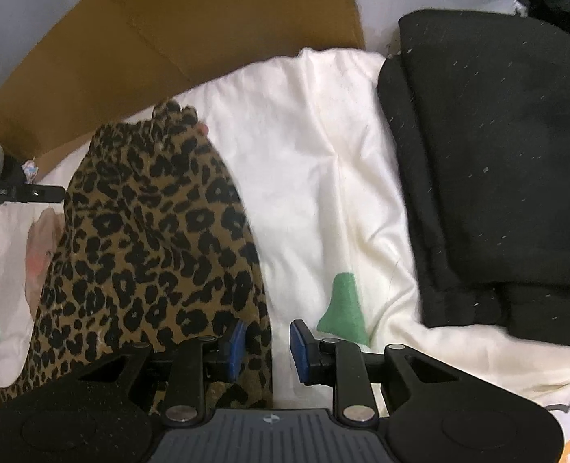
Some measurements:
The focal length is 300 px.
Question: What's the depth to point (271, 264) (millimeters)?
Answer: 207 millimetres.

Question: For point (174, 267) and point (285, 373), which is farther from the camera?
Answer: Point (174, 267).

Question: Which one is more distant from the lens: point (524, 254) or point (209, 257)?
Answer: Point (209, 257).

Question: From where this photo was taken, how far away is point (154, 217) (millimeters)?
Answer: 231 millimetres.

Question: Find the depth of point (190, 239). Report lengths in millimeters.
Answer: 208 millimetres.

Question: how far between point (524, 254) and point (190, 239)
Report lengths in millimeters.
Answer: 212 millimetres.

